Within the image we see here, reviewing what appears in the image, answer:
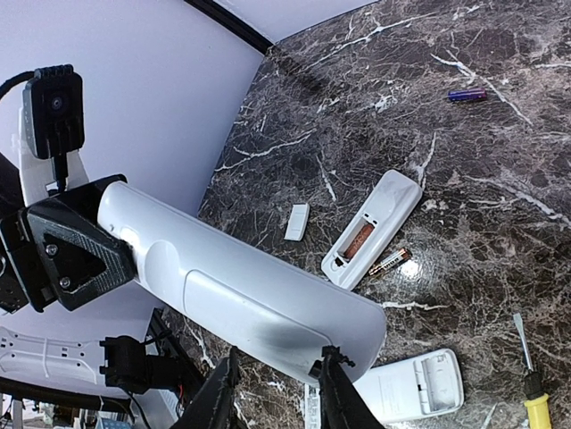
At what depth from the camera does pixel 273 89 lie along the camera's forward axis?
587 mm

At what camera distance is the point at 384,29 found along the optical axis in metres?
0.399

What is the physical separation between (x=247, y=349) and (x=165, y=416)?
0.546m

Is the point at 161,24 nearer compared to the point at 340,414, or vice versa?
the point at 340,414

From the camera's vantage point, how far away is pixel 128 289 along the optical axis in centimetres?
63.2

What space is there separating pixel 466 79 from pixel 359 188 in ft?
0.599

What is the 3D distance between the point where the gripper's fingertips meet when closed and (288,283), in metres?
0.030

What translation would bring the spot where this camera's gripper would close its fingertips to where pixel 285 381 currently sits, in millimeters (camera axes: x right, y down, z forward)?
(10, 143, 231)

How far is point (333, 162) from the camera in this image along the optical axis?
392mm

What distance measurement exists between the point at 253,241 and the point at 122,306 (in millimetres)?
402

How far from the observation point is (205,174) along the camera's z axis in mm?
687

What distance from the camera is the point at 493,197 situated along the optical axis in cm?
22.4

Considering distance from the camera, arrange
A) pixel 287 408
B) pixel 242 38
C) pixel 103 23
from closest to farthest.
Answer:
pixel 287 408
pixel 103 23
pixel 242 38

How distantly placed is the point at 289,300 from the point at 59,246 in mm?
132

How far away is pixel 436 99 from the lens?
0.979 ft

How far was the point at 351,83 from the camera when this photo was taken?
41.8cm

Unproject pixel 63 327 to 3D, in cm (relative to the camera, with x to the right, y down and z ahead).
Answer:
(-48.4, 25.4, 54.4)

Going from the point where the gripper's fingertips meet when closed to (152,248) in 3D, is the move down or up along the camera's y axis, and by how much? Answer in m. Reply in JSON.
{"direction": "up", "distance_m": 0.038}

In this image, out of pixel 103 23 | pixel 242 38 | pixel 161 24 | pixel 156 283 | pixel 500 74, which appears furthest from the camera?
pixel 242 38

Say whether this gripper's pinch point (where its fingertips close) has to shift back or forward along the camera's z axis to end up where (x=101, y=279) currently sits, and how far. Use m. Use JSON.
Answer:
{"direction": "forward", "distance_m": 0.038}

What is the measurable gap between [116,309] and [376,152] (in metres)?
0.634

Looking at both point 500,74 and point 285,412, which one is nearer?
point 500,74

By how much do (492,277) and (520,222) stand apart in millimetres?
52

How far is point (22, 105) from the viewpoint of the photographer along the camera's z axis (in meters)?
0.129

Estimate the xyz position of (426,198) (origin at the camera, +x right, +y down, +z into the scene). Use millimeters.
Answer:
(147, -16, 277)

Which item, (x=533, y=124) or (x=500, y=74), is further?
(x=500, y=74)

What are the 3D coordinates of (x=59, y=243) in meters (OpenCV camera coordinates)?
(-0.121, 0.016, 0.140)
